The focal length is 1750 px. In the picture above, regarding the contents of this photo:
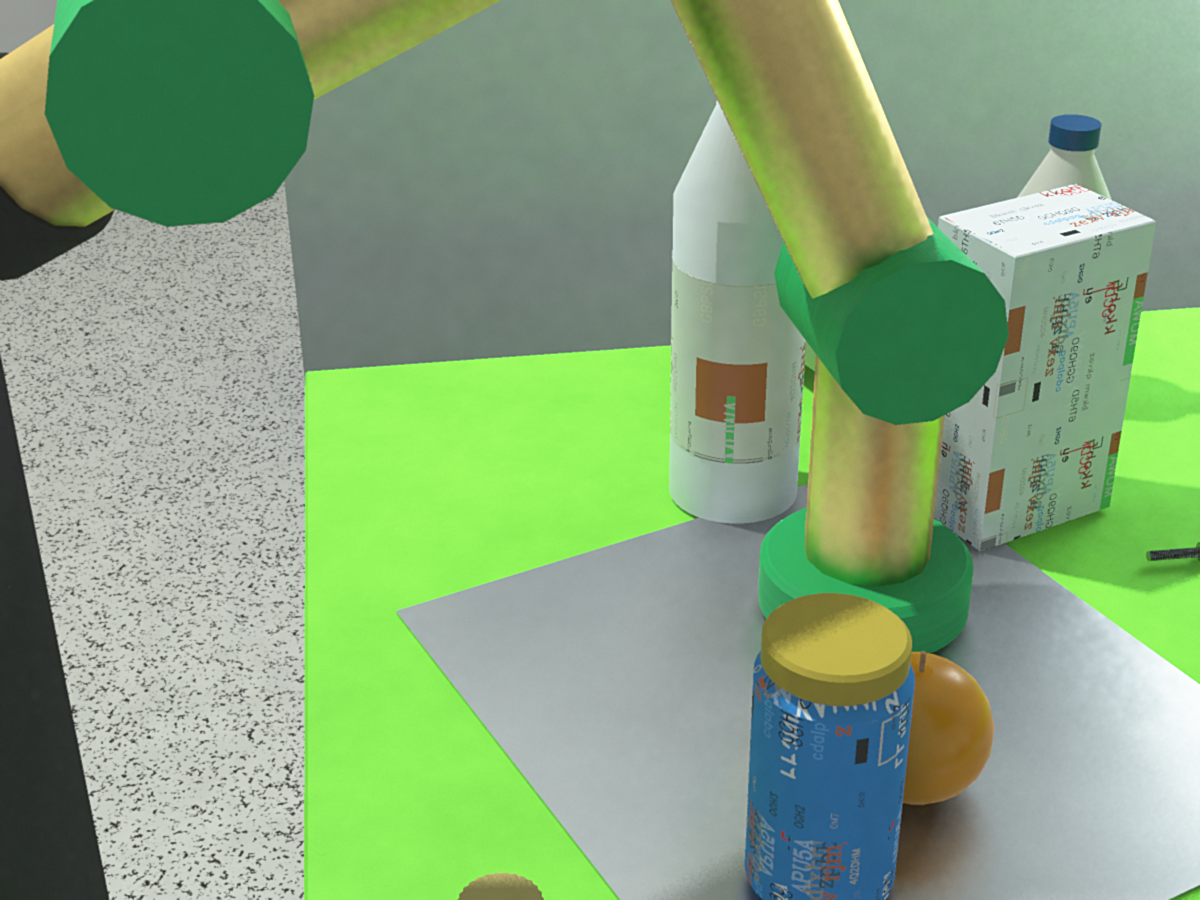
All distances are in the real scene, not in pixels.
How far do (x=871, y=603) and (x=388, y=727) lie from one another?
0.267 metres

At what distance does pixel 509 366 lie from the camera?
1.185 metres

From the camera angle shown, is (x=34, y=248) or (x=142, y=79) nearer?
(x=142, y=79)

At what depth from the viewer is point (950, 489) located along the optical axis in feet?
3.243

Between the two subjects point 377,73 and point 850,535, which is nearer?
point 850,535

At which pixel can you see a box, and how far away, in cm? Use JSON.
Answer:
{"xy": [1048, 365], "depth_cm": 93.8}

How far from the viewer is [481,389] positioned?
1.157 meters

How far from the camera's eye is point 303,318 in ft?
4.498

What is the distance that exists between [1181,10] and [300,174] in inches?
27.09

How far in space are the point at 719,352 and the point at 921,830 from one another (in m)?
0.293

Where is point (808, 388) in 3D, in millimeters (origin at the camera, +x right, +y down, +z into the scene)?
(138, -41, 1155)

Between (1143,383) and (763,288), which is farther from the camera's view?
(1143,383)

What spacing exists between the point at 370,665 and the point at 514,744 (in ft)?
0.333

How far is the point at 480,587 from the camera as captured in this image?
3.126 feet

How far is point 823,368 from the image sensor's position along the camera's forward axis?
0.851 m

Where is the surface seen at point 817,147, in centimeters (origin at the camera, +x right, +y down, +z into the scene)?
(9.5, -13.2, 76.2)

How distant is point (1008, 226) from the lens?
3.028ft

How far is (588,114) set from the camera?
132.2 cm

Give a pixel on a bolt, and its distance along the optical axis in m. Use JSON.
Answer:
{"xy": [1174, 553], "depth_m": 0.968}
